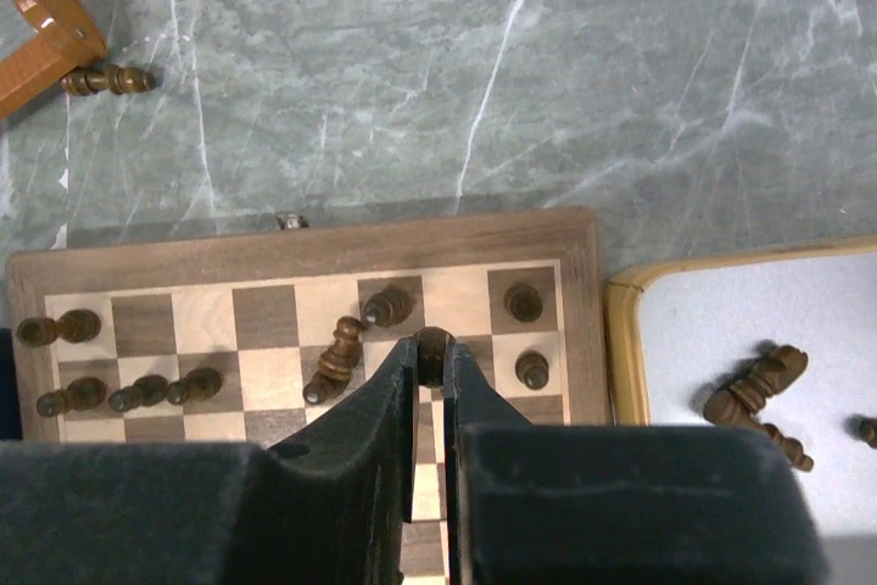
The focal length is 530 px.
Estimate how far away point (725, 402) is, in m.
0.255
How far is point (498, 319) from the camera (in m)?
0.248
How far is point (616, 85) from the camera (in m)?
0.265
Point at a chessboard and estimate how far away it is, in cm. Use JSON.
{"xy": [225, 304], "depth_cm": 25.4}
